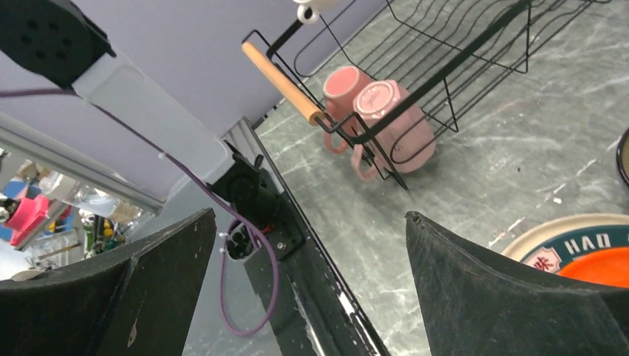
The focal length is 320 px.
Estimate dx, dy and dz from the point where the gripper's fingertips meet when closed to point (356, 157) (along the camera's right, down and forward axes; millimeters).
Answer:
(52, -43, 266)

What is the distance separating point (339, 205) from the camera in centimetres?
50.4

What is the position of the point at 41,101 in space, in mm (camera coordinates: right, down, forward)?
(-509, -136, 580)

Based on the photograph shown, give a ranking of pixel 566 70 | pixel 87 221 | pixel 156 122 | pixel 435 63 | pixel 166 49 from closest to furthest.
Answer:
pixel 156 122
pixel 566 70
pixel 435 63
pixel 166 49
pixel 87 221

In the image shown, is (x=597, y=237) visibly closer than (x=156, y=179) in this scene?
Yes

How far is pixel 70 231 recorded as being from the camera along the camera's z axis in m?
2.733

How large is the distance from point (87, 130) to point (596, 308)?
0.789 metres

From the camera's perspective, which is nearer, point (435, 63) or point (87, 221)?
point (435, 63)

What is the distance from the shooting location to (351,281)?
434mm

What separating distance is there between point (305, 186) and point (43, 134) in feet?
1.686

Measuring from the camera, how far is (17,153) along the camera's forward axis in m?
0.580

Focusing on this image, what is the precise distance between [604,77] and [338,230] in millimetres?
389

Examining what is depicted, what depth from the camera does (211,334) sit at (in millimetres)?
510

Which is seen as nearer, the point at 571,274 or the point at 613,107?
the point at 571,274

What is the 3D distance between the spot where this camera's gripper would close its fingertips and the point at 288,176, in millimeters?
452

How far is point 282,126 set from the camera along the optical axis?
681 mm

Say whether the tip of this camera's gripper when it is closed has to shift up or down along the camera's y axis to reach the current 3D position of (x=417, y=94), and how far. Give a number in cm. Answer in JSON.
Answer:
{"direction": "up", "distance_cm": 10.4}

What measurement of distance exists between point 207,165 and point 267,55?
23.6 cm

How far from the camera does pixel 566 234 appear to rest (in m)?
0.306

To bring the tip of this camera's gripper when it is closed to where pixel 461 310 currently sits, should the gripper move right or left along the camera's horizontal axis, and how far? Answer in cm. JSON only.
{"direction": "right", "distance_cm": 4.5}

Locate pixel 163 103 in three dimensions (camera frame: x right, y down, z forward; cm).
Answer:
(-17.7, -8.3, 36.2)

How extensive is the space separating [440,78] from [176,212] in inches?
24.56

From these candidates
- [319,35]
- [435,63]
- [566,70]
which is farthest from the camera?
[319,35]

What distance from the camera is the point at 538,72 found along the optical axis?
437 millimetres

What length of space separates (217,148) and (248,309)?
253 millimetres

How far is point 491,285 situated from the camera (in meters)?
0.073

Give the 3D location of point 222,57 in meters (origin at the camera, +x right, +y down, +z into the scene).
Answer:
(-0.204, -0.249, 0.671)
